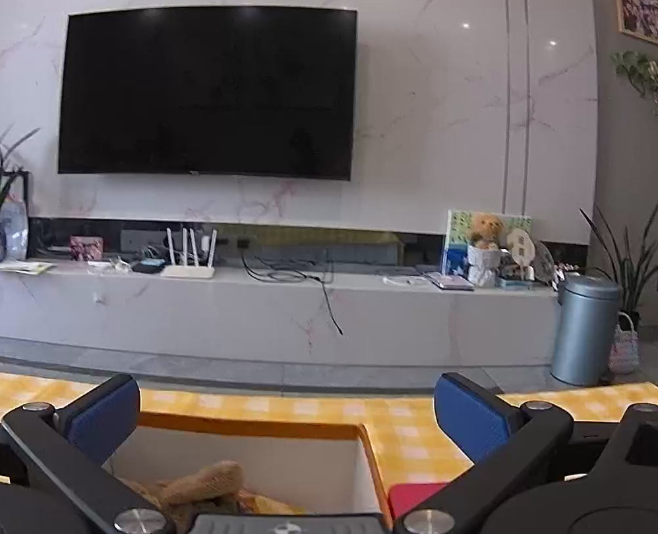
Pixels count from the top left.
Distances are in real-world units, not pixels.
Straight-line distance, the spot at (126, 95) to the spot at (641, 251)? A rough figure will do.

About 2.3 meters.

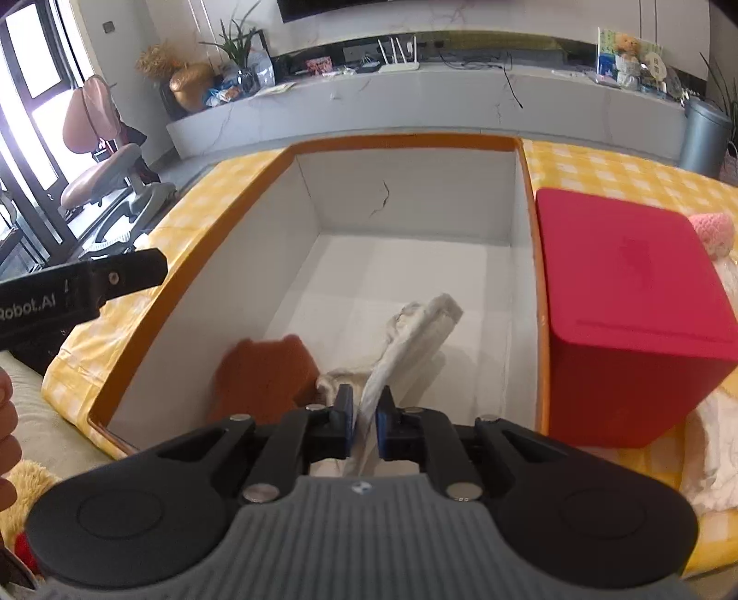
Straight-line distance, the spot at (153, 268) to the spot at (198, 310)? A rough figure will do.

About 0.1 meters.

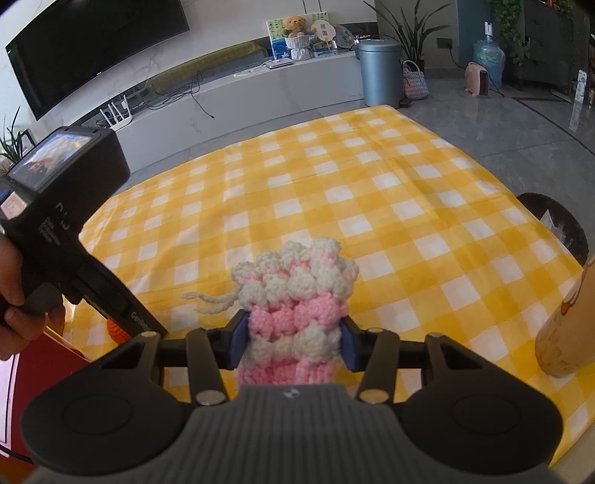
Straight-line distance, the spot at (257, 166) to the spot at (465, 187)? A rough figure will do.

About 0.3 meters.

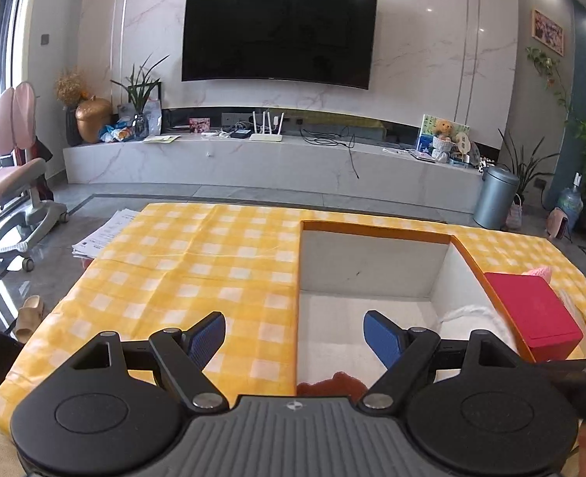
Straight-line distance, the spot at (263, 12) to the spot at (76, 122)? A rough figure will do.

About 1.6 meters.

